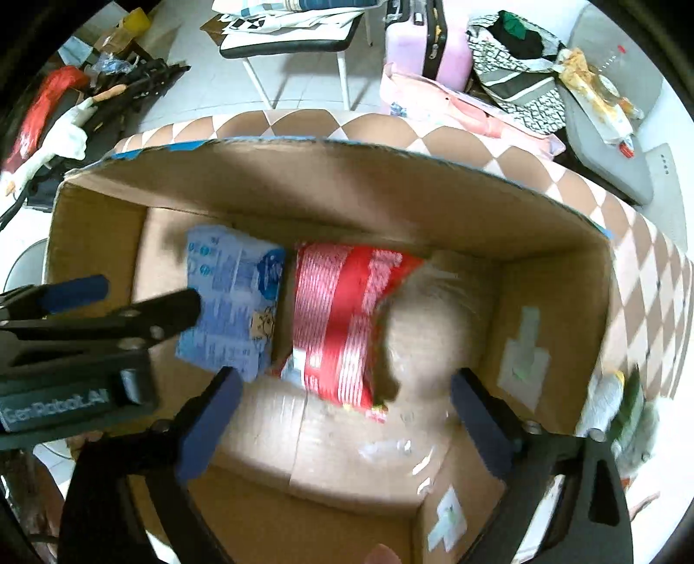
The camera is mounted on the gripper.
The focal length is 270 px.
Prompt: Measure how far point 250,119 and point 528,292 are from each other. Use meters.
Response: approx. 0.219 m

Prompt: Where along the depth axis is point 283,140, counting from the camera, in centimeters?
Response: approx. 8.1 cm

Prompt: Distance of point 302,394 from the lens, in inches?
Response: approx. 8.1 in

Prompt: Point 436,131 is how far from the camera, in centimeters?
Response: approx. 17.8 cm

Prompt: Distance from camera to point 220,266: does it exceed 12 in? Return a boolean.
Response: false

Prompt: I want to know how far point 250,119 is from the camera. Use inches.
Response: approx. 6.0 in

